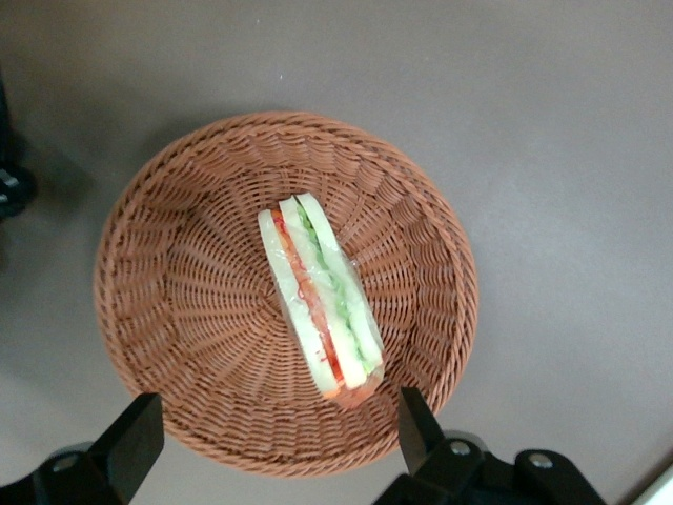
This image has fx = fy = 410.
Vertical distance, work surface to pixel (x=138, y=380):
5 cm
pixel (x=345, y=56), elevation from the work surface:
0 cm
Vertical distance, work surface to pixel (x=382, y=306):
2 cm
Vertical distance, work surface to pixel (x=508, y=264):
0 cm
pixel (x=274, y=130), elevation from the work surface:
6 cm
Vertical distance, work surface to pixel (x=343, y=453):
5 cm
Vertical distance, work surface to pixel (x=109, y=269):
5 cm
